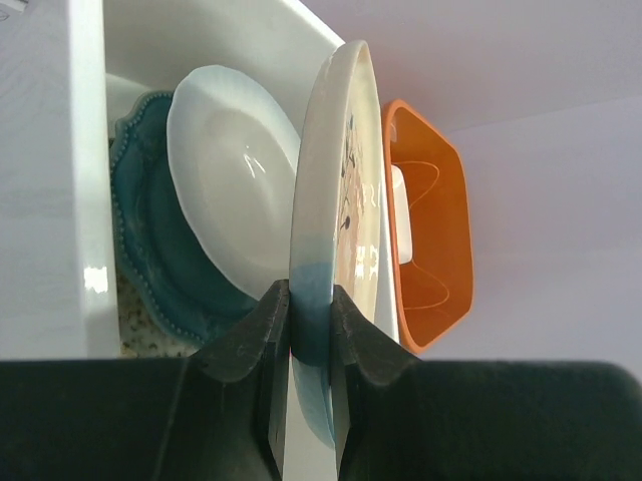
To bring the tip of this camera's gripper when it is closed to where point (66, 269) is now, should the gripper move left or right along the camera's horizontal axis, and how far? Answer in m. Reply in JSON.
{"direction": "left", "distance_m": 0.082}

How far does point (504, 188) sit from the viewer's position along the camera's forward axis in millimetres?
696

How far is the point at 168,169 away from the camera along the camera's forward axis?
25.2 cm

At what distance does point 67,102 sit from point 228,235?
133mm

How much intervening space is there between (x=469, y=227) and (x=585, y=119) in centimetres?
24.7

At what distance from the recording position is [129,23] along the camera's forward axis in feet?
0.801

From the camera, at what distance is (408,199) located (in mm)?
729

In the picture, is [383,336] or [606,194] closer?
[383,336]

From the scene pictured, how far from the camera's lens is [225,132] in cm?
26.7

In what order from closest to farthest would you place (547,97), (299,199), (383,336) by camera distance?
1. (383,336)
2. (299,199)
3. (547,97)

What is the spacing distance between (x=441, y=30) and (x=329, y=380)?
41.2 centimetres

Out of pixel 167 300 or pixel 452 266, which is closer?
pixel 167 300

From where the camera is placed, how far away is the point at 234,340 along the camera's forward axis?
9.0cm

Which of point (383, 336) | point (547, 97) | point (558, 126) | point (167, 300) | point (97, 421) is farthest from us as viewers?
point (558, 126)

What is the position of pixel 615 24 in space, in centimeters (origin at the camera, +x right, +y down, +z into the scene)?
(32.0, -23.3, 41.2)

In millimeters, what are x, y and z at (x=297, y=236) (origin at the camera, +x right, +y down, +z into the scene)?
(-5, -2, 120)

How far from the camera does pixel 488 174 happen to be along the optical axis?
0.710m

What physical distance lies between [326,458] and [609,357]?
56.2cm

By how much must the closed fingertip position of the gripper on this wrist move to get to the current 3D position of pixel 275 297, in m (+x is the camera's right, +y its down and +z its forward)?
(-0.011, -0.001, -0.025)

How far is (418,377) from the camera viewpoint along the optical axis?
0.033 meters

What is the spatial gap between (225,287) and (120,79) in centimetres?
17.9

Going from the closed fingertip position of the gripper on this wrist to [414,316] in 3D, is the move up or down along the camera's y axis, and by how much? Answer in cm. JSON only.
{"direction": "down", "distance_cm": 9.2}

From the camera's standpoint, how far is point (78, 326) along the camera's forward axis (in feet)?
0.424

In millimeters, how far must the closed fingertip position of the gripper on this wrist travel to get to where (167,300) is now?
108

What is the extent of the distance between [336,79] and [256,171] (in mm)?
178

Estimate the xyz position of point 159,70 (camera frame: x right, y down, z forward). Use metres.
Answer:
(-0.116, -0.132, 0.296)

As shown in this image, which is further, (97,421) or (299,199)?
(299,199)
